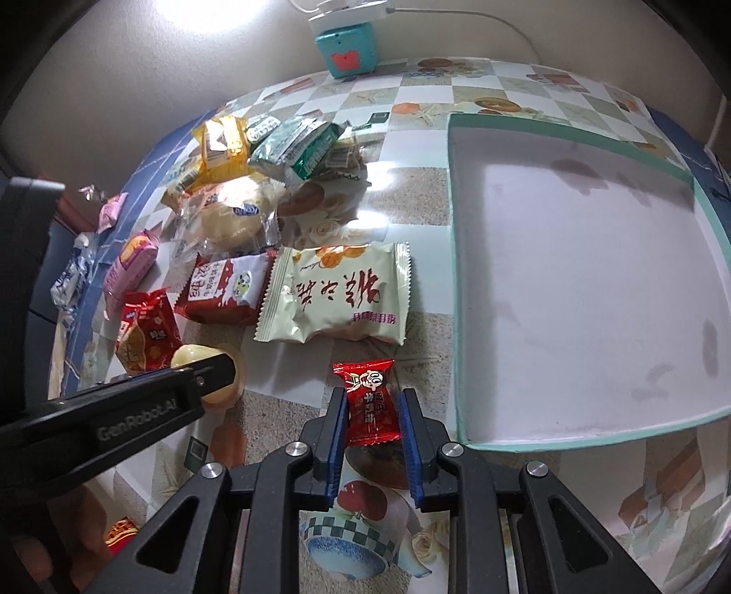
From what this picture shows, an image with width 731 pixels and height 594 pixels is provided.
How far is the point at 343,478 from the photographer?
5.18 inches

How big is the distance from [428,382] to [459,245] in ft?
0.274

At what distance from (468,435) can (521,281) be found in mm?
91

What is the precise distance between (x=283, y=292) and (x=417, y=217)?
0.101 metres

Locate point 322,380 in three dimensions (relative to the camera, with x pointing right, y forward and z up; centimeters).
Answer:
(-2.7, 15.4, -3.3)

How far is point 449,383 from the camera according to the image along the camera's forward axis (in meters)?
0.138

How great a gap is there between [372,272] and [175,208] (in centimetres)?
25.7

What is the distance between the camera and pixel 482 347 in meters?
0.139

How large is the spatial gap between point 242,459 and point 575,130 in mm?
358

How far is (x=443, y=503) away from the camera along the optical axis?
0.207ft

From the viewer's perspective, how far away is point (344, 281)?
0.493ft

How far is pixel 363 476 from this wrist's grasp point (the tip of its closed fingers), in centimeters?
4.4

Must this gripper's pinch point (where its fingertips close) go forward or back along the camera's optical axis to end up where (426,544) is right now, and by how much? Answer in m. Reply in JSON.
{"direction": "back", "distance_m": 0.022}

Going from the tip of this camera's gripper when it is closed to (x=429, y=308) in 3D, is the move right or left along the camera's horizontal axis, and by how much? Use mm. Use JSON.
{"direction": "right", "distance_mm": 32}

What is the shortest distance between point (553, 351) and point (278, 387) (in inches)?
6.22

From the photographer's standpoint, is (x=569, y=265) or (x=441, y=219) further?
(x=441, y=219)

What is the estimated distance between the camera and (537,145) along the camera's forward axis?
0.566ft

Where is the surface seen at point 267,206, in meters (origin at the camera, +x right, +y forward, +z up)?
(-0.076, 0.184, 0.085)

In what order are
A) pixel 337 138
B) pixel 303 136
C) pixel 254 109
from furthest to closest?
pixel 254 109 → pixel 337 138 → pixel 303 136

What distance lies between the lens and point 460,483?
6.2 centimetres

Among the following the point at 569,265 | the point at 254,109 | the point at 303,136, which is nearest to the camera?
the point at 569,265

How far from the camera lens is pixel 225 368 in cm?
14.7

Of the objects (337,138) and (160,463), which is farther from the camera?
(337,138)

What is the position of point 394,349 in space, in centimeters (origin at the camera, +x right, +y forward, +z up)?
(1.3, 15.1, -1.5)

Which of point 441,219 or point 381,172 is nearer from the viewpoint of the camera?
point 441,219

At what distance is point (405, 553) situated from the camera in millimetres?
107

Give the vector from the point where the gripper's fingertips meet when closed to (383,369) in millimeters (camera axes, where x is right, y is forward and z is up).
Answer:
(5, 0, 14)
